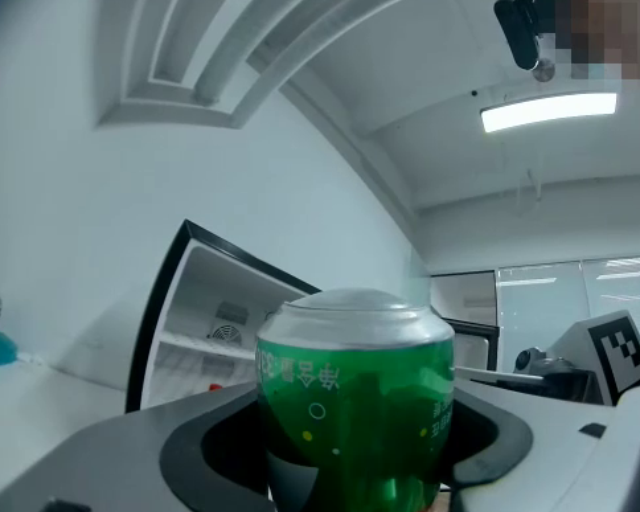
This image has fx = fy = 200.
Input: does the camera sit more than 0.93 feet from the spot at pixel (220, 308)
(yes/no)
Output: yes
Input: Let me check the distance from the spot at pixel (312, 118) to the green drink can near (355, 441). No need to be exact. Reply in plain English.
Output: 6 feet
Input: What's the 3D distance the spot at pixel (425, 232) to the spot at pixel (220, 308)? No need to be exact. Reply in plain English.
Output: 9 feet or so.
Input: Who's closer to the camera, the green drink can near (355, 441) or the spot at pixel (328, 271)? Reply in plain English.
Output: The green drink can near (355, 441) is nearer the lens.
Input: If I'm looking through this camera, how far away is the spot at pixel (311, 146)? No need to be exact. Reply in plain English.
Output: Somewhere near 4 feet.
